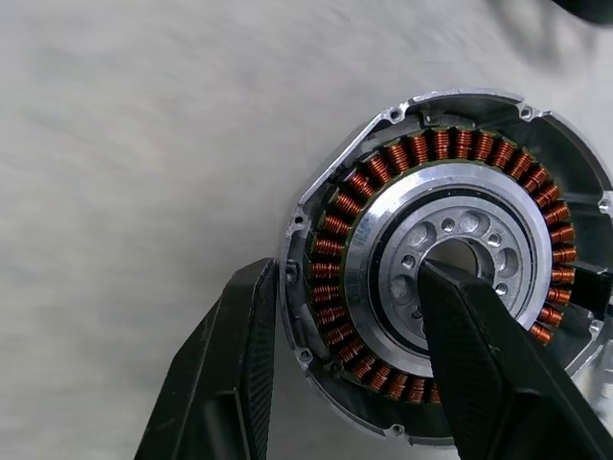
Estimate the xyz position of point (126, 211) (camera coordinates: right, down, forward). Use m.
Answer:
(-0.046, -0.006, 0.099)

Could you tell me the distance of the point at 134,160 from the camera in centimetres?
10.0

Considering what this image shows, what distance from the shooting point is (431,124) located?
10.0cm

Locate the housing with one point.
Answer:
(450,258)

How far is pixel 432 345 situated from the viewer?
8.5 centimetres

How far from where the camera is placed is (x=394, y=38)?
0.423ft

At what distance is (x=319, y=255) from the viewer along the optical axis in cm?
9.6

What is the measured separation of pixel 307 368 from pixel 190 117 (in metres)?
0.075

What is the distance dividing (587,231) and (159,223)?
120 mm

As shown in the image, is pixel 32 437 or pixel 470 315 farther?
pixel 32 437

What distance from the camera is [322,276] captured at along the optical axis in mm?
97

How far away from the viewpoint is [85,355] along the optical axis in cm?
9.4

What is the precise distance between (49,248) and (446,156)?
4.01 inches

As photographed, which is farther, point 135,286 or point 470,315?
point 135,286

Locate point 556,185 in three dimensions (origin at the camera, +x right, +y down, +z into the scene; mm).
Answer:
(73, -14, 108)

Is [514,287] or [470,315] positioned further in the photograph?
[514,287]

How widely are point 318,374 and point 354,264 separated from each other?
0.030 meters

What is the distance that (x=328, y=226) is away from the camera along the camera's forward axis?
0.095 metres
